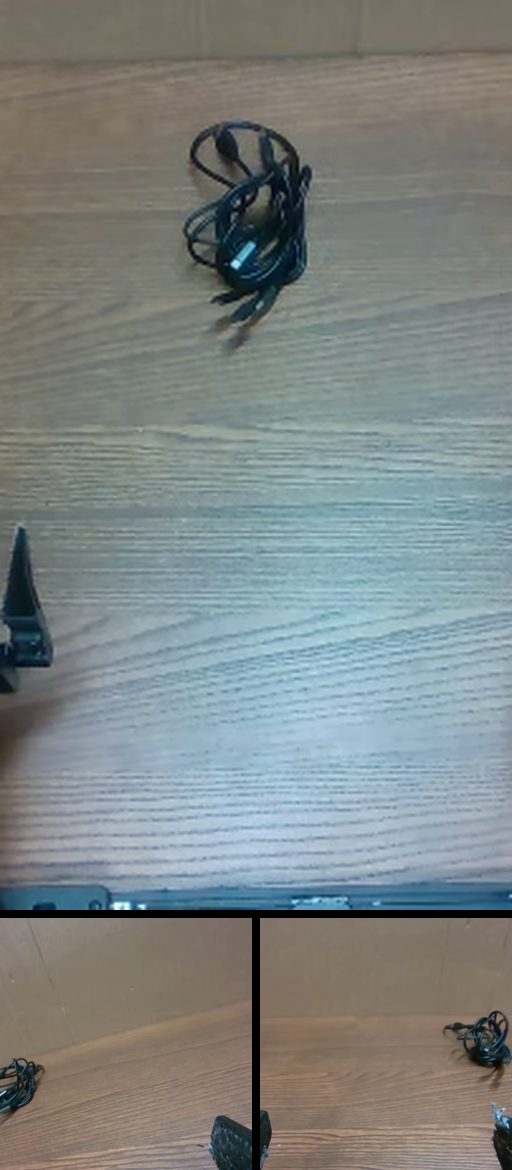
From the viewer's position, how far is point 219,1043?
467 mm

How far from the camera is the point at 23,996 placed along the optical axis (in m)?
0.58

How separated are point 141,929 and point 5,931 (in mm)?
323

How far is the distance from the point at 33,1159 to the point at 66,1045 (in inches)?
14.64

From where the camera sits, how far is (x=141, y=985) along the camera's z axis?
23.09 inches

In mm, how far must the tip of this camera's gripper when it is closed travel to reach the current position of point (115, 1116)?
276

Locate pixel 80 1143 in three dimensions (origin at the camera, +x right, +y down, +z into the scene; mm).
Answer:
(-67, 146, 326)

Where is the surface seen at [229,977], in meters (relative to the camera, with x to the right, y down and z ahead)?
(0.254, -0.165, 0.587)

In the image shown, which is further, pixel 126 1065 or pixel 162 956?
pixel 162 956

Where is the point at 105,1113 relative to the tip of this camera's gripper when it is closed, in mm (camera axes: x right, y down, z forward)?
(-23, 79, 273)

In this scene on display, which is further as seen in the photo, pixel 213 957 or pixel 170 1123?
pixel 213 957

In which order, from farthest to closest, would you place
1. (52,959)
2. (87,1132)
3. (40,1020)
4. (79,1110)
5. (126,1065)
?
(40,1020) > (52,959) > (126,1065) > (79,1110) > (87,1132)

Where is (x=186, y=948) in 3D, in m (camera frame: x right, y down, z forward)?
(0.142, -0.227, 0.553)

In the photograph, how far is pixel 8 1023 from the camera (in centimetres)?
61.4

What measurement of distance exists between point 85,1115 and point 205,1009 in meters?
0.42

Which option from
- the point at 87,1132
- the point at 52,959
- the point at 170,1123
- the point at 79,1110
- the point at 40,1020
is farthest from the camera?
the point at 40,1020

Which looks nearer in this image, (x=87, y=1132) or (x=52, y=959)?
(x=87, y=1132)

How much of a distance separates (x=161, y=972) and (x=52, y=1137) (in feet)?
1.46

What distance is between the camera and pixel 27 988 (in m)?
0.57

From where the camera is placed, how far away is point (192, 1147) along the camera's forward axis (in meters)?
0.28

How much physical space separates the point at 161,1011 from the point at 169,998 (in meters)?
0.04

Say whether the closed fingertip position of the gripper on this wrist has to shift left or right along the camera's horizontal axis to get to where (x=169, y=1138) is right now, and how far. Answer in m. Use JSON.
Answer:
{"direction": "right", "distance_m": 0.066}

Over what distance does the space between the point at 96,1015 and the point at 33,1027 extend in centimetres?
18.5

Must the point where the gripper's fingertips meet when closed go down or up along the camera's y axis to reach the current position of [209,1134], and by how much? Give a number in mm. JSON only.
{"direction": "down", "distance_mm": 78}

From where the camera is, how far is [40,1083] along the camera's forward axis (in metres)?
0.50

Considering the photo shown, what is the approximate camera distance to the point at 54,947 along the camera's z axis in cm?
53.6

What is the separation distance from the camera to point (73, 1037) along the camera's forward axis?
641 mm
